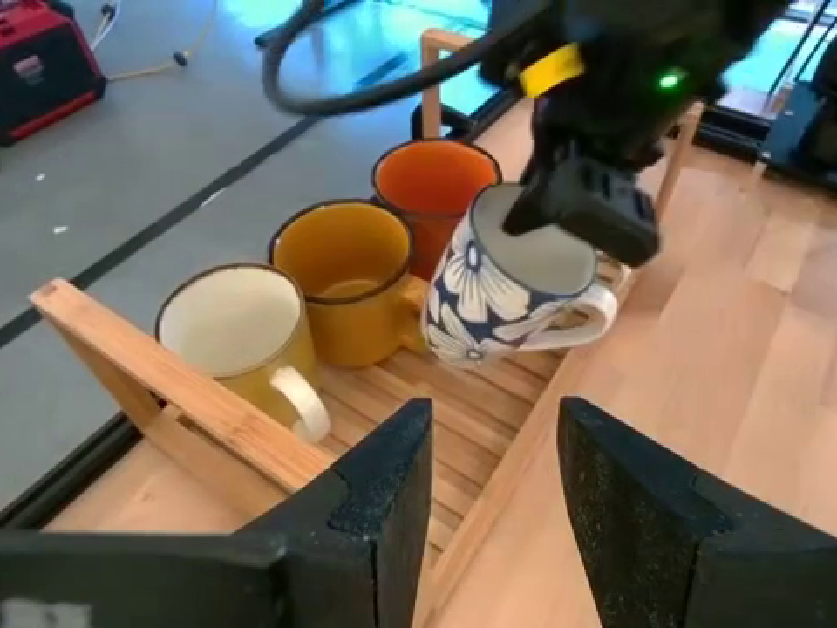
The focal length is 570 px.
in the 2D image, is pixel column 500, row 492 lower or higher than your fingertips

Pixel column 500, row 492 is lower in the 2D image.

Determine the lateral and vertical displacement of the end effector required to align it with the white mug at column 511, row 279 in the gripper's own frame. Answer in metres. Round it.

To center the white mug at column 511, row 279 on the tool axis, the gripper moves 0.03 metres to the right and 0.03 metres down.

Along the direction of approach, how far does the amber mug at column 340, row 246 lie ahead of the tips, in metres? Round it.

0.37 metres forward.

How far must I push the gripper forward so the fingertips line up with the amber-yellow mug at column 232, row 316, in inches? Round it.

10 inches along the approach axis.

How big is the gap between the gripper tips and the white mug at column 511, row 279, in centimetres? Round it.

The fingertips are 20 centimetres from the white mug at column 511, row 279.

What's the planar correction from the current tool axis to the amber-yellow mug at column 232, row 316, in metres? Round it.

The sideways and vertical offset from the gripper's axis to the amber-yellow mug at column 232, row 316 is 0.15 metres to the left and 0.07 metres down.

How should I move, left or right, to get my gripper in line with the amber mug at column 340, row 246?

Should be left.

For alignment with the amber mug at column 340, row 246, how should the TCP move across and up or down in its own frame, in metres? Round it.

Aligning the claw with the amber mug at column 340, row 246 in the tool frame takes 0.10 metres to the left and 0.05 metres down.

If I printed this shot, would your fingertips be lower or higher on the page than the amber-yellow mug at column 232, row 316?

The fingertips are lower in the shot.

